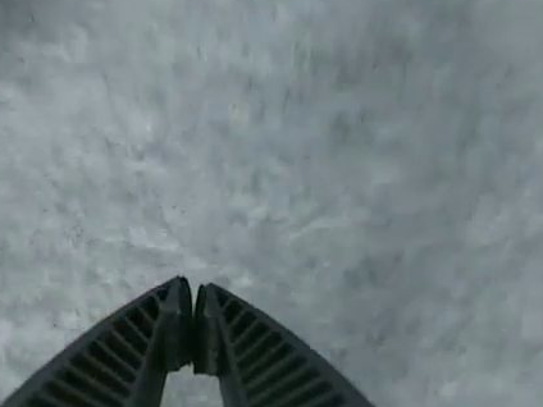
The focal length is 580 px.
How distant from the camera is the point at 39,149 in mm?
234

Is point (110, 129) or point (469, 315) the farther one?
point (469, 315)

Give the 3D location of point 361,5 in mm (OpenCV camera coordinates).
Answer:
(38, -84, 250)

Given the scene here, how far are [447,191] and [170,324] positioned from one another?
18.4 centimetres

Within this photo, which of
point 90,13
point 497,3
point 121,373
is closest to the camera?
point 121,373

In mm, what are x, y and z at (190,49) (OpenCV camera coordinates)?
(-34, -64, 240)

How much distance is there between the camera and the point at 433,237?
268 millimetres

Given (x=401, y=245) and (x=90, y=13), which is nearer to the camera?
(x=90, y=13)

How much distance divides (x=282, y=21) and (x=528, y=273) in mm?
159

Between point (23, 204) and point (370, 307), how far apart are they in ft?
0.52

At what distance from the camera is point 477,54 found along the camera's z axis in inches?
10.26

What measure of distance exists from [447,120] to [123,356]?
0.20 metres

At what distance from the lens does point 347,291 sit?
263 mm

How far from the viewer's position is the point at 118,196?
0.24 metres

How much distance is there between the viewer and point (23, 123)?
0.23 meters

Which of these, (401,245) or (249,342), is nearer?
(249,342)

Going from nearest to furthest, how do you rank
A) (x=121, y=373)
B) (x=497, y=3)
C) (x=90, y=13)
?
(x=121, y=373) → (x=90, y=13) → (x=497, y=3)

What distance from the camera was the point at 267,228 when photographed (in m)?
0.25

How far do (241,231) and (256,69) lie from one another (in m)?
0.07

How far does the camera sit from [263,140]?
0.25 m

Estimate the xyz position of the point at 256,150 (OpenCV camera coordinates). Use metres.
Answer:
(-0.006, -0.023, 0.249)

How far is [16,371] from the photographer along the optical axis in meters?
0.24

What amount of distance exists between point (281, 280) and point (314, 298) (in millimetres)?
17
